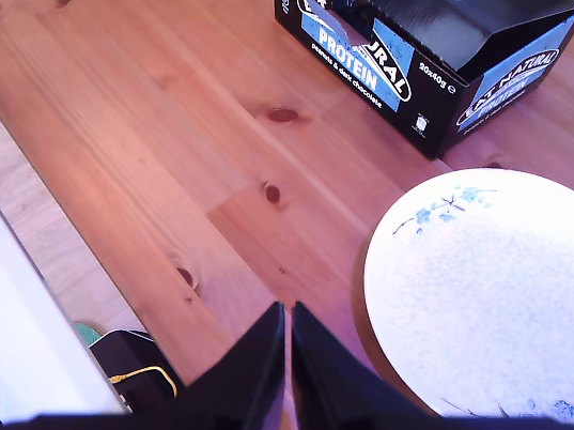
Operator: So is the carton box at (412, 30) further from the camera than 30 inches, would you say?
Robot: no
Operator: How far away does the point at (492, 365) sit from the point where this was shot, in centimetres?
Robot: 32.5 centimetres
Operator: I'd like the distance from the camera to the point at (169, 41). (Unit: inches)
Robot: 19.3 inches
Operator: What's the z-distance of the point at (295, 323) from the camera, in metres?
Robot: 0.116 metres
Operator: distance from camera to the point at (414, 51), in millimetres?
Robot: 354 millimetres
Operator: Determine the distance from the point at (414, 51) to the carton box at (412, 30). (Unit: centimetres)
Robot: 1.8 centimetres
